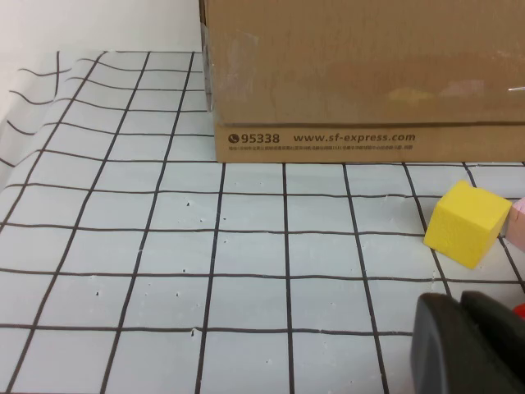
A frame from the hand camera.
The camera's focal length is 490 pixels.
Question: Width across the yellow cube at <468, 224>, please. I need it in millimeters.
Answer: 44 millimeters

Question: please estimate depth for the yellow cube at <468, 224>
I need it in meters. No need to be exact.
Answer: 0.33 meters

